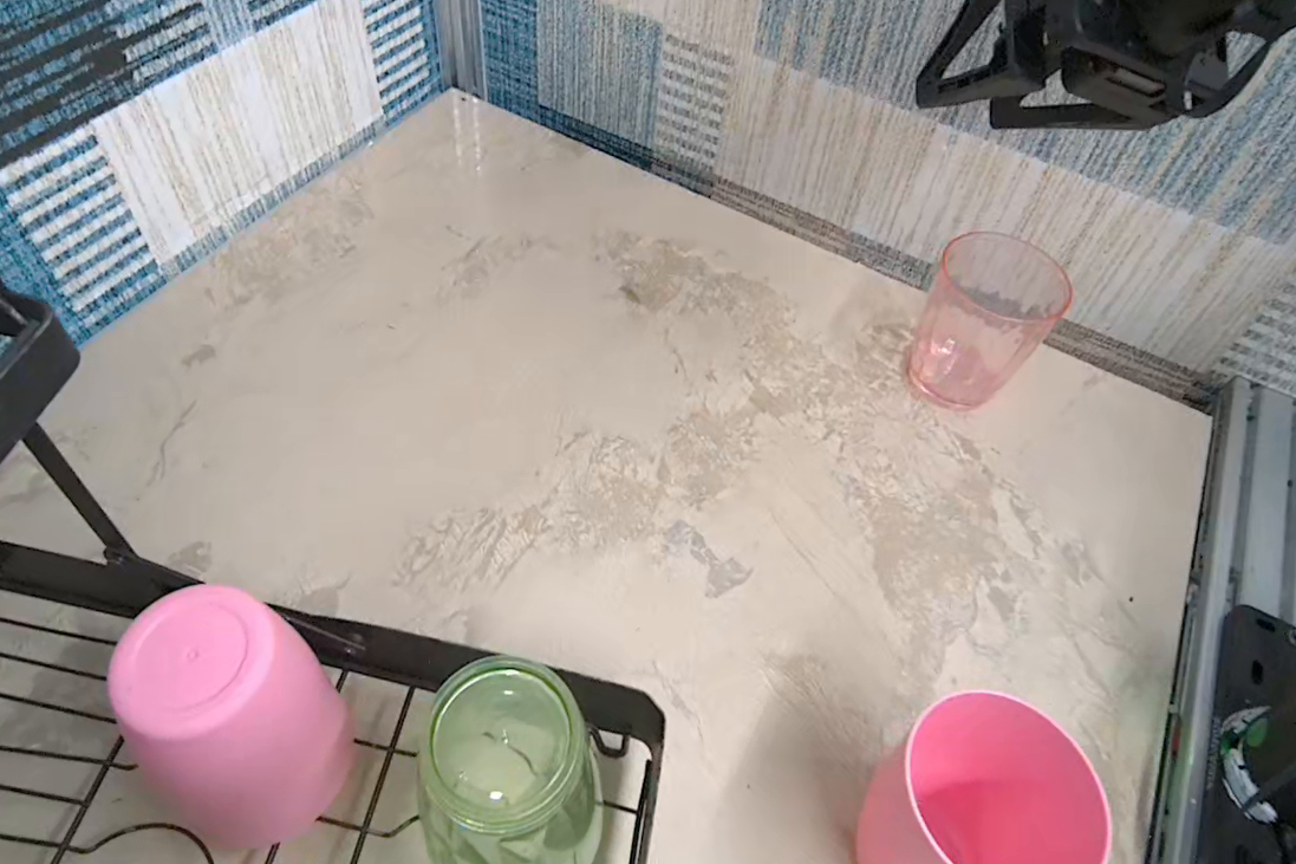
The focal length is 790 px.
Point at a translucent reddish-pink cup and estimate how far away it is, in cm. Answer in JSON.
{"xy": [1002, 290], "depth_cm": 55.8}
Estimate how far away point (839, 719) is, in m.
0.432
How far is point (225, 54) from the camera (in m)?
0.595
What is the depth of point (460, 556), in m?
0.476
